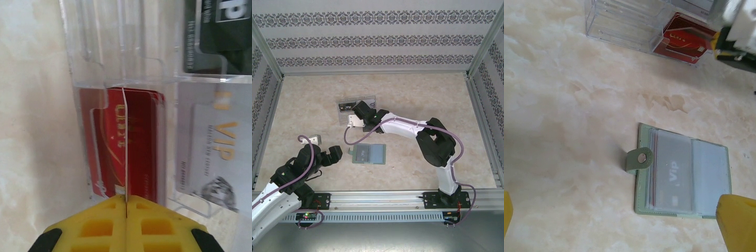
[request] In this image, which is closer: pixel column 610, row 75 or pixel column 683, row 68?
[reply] Pixel column 610, row 75.
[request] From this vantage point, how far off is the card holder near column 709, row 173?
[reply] Around 28.6 centimeters.
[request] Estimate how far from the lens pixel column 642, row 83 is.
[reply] Around 28.2 centimeters.
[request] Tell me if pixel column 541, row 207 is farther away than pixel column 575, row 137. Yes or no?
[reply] No.
